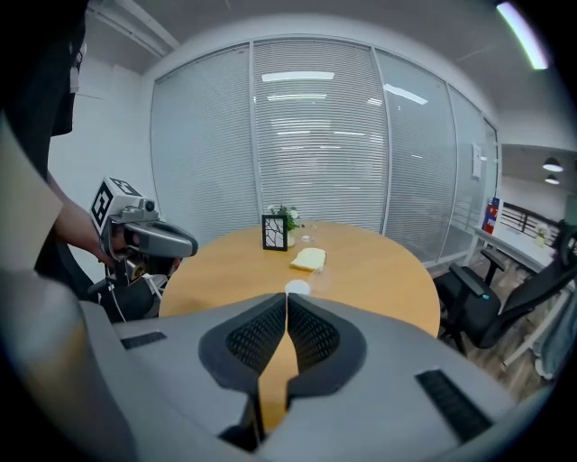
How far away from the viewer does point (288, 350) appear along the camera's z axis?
0.20 metres

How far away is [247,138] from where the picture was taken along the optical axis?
0.92 meters

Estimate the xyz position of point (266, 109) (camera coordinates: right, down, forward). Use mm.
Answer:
(-174, -918, 851)

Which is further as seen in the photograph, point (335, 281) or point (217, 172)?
point (217, 172)

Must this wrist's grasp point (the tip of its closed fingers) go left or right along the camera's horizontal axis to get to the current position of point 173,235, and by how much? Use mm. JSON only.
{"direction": "left", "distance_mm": 149}

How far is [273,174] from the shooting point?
40.10 inches

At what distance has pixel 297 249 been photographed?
59.3cm

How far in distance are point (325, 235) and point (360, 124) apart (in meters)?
0.97

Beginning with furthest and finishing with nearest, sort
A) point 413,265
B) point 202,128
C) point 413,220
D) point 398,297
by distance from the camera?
1. point 413,220
2. point 202,128
3. point 413,265
4. point 398,297

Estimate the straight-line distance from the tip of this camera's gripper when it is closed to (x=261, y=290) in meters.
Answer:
0.30

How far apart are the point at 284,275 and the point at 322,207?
2.622ft

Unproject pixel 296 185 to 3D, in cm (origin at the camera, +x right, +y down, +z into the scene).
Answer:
(5.7, -33.8, 104.3)

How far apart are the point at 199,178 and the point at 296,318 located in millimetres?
1302

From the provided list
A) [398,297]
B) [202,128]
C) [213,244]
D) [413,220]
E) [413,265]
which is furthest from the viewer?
[413,220]

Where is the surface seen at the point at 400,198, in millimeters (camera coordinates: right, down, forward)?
(1037, -273, 1043)

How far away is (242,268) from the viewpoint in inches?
18.54

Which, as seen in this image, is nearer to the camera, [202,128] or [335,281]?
[335,281]

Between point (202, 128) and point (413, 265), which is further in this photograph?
point (202, 128)

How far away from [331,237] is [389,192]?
82.4 centimetres

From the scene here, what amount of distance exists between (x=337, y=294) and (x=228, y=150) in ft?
3.88

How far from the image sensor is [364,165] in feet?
3.21

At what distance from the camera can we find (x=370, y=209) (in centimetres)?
109.6

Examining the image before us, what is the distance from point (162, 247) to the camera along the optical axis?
0.14 meters

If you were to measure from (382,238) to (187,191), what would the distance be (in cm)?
152.1

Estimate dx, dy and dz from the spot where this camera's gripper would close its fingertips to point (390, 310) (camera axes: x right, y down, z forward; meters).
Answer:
(0.252, 0.145, 0.146)

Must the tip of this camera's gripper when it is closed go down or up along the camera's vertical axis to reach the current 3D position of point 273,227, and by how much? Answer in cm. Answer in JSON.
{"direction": "up", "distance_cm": 5.5}

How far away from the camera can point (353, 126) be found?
88.2cm
